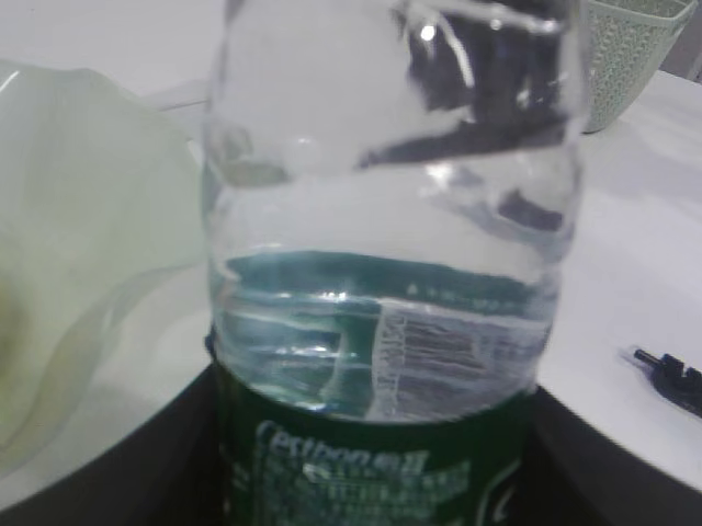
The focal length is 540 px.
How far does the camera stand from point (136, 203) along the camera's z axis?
19.4cm

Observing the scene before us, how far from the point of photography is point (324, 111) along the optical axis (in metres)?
0.330

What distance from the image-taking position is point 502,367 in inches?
4.25

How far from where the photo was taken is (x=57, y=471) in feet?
0.488

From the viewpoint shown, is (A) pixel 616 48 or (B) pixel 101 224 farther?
(A) pixel 616 48

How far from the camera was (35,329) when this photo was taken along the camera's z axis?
179 millimetres

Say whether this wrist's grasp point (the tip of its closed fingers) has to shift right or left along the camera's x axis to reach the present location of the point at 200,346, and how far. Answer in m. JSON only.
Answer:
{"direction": "left", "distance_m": 0.056}

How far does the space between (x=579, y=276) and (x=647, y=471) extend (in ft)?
0.691

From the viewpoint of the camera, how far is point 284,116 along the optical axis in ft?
1.062

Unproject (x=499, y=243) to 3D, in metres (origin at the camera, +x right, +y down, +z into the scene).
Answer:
(0.077, -0.001, 0.282)

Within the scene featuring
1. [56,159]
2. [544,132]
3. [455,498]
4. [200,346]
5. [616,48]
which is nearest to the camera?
[455,498]

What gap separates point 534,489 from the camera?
0.086 meters

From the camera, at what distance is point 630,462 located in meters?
0.076

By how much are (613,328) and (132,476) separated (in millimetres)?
223

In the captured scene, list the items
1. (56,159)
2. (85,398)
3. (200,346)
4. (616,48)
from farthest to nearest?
1. (616,48)
2. (56,159)
3. (200,346)
4. (85,398)

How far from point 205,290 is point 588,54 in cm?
32.2

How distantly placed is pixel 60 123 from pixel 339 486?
0.204 meters

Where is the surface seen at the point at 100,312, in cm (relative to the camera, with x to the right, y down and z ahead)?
(-8.3, 2.2, 17.9)

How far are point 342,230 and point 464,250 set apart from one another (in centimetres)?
6.3

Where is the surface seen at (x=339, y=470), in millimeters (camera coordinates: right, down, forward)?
(-2, 27, 65)

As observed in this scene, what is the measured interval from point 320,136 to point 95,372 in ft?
0.633

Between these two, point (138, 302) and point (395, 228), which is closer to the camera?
point (138, 302)

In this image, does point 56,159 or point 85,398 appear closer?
point 85,398

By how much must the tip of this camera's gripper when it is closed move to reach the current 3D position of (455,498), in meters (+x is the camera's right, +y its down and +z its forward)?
(0.011, 0.000, -0.053)

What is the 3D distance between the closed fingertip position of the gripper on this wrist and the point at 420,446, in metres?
0.057

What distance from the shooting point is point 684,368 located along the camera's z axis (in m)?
0.212

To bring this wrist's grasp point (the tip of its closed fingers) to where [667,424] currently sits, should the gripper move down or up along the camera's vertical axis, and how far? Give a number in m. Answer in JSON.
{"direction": "down", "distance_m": 0.034}
